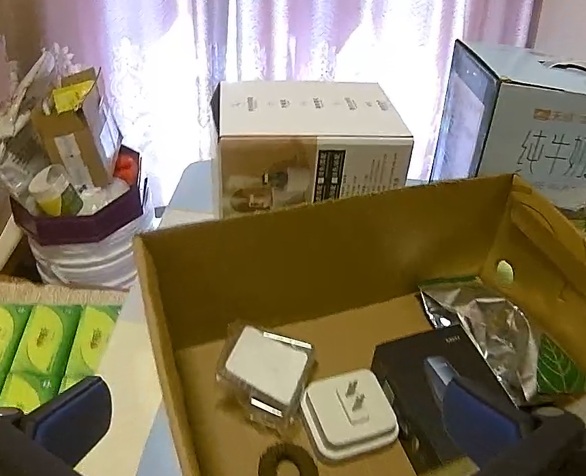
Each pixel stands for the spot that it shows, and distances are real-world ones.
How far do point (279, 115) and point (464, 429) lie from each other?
38.4cm

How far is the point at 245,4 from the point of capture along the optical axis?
124.0cm

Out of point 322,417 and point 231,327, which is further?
point 231,327

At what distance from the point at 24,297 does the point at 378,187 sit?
636 mm

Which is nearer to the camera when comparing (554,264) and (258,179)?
(554,264)

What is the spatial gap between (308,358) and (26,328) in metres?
0.454

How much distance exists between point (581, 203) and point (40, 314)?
2.310 ft

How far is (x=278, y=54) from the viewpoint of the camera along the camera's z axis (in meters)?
1.356

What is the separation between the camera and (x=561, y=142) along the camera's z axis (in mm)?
446

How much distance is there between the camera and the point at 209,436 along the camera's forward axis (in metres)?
0.346

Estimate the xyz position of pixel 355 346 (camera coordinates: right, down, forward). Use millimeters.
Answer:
(52, 90, 419)

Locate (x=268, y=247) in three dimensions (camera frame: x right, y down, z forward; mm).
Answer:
(-18, 7, 370)

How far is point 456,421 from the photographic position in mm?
121

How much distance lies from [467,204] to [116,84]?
4.128ft

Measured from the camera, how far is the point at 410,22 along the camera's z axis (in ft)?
4.178

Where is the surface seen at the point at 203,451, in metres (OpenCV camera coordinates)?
(-0.063, 0.151, 0.336)

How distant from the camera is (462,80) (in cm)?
49.0

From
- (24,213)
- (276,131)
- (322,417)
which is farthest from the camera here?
(24,213)

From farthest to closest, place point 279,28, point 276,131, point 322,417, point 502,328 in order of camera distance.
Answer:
point 279,28 > point 276,131 > point 502,328 > point 322,417

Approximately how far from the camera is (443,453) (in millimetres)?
293

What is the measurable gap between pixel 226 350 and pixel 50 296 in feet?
1.803

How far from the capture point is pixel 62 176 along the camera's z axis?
890 millimetres

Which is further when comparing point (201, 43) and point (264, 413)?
point (201, 43)
